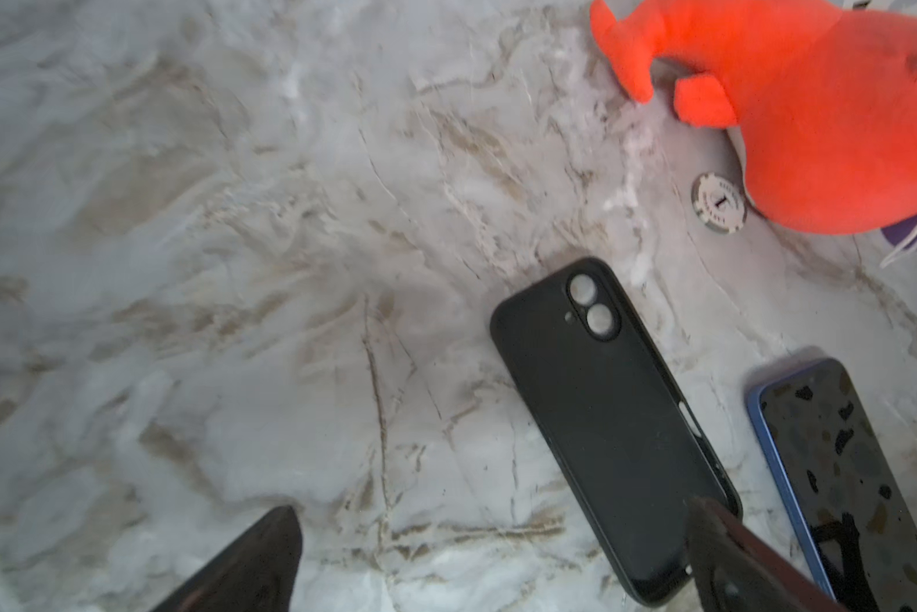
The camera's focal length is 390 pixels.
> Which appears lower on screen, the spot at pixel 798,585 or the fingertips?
In the image, the spot at pixel 798,585 appears lower than the fingertips.
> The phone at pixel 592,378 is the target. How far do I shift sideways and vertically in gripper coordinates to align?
Go 2.1 in right and 1.4 in down.
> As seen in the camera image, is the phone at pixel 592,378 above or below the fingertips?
The phone at pixel 592,378 appears above the fingertips in the camera image.
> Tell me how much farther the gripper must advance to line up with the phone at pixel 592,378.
Estimated 4.2 in.
